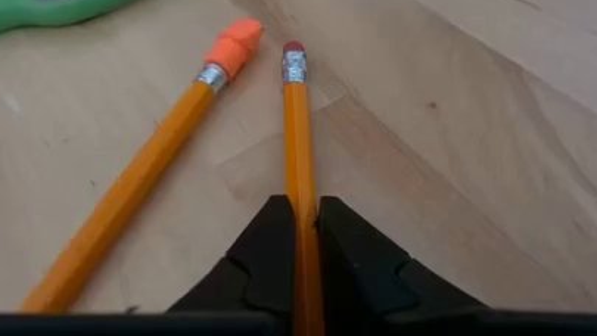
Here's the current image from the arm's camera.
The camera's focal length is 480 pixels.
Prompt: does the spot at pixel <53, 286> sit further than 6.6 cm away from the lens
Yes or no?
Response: Yes.

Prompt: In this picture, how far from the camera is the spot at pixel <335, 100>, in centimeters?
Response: 13.1 cm.

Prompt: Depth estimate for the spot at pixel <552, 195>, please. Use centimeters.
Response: 11.3 cm.

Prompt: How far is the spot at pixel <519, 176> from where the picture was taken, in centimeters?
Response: 11.6 cm.

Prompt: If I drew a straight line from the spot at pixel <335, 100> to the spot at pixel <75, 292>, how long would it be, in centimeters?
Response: 7.9 cm.

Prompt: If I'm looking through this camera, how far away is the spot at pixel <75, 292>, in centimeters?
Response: 10.2 cm.

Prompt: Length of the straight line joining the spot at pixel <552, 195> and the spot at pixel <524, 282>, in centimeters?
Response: 2.3 cm.

